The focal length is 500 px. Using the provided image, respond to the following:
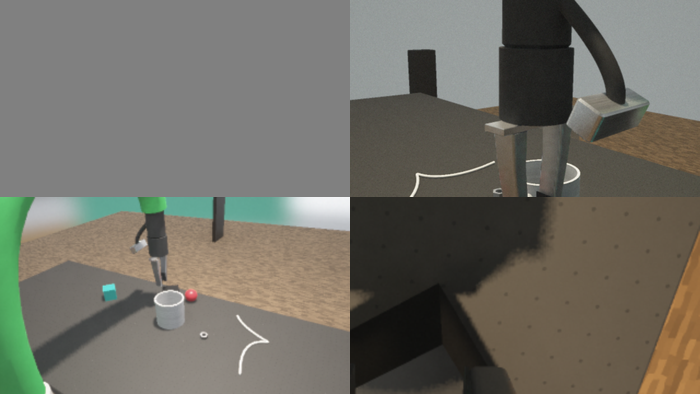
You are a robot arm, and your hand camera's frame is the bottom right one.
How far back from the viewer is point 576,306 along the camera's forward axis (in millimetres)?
204

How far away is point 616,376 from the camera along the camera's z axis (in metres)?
0.220

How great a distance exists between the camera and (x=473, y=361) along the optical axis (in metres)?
0.180

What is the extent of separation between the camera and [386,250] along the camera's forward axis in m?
0.182

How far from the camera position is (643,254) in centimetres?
20.1
